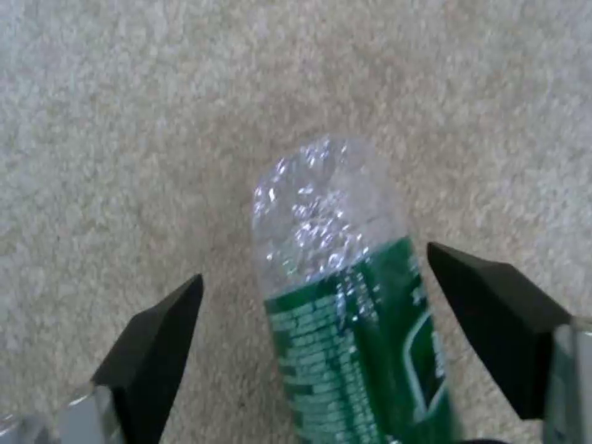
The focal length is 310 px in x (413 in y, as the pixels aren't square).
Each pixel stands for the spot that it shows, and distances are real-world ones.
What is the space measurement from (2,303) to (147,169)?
0.079 m

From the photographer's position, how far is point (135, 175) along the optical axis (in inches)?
6.17

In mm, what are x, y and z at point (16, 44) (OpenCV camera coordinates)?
(-160, -75, 172)

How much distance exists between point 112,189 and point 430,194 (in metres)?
0.165

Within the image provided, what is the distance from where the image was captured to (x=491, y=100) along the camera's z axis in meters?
0.174

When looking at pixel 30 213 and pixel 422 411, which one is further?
pixel 30 213

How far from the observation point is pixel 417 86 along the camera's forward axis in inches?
6.86

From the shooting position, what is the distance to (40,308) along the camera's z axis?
14.0 cm

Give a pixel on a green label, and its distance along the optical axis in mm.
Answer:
(345, 290), 86 mm

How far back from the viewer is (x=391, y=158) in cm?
16.3

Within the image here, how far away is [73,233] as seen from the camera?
149 millimetres

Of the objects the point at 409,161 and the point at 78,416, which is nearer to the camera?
the point at 78,416

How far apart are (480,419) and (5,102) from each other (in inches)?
10.60

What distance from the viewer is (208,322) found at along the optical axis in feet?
0.465

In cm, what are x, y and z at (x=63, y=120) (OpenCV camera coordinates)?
(-12.6, -4.0, 16.3)

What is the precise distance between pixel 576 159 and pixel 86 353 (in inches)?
10.31

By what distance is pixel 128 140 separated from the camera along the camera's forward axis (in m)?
0.161

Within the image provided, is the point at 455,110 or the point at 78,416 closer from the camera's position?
the point at 78,416
